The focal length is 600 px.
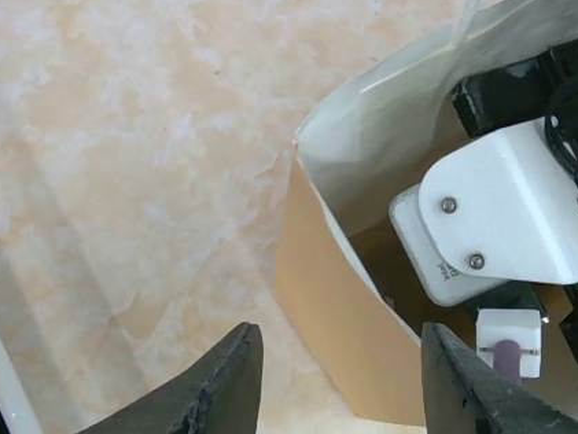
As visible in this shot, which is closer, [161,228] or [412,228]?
[412,228]

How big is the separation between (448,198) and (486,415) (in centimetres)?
11.5

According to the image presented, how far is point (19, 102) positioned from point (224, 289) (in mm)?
210

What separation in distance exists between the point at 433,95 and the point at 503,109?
0.095 feet

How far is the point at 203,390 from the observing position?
9.6 centimetres

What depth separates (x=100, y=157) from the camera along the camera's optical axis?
1.512ft

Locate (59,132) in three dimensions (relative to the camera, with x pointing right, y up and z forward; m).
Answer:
(-0.170, 0.062, 0.464)

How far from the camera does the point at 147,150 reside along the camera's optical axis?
0.47 metres

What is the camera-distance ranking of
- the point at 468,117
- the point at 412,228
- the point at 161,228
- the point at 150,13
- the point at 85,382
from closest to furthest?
the point at 412,228 → the point at 468,117 → the point at 85,382 → the point at 161,228 → the point at 150,13

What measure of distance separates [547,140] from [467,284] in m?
0.06

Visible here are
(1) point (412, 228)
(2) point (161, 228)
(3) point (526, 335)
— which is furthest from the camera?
(2) point (161, 228)

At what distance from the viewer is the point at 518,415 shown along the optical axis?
8.2 cm

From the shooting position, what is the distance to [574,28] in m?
0.24

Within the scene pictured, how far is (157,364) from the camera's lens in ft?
1.37

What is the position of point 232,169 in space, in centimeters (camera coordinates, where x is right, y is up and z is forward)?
(-4.2, 3.6, 46.5)

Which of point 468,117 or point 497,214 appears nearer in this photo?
point 497,214

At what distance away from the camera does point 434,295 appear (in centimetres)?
19.5

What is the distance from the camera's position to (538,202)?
17.8 cm

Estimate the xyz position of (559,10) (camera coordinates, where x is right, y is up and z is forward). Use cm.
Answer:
(10.4, 7.9, 22.3)

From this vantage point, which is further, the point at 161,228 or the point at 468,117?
the point at 161,228

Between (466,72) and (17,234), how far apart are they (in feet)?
1.12

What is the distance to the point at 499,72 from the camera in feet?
0.79

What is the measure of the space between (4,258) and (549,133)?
0.38m
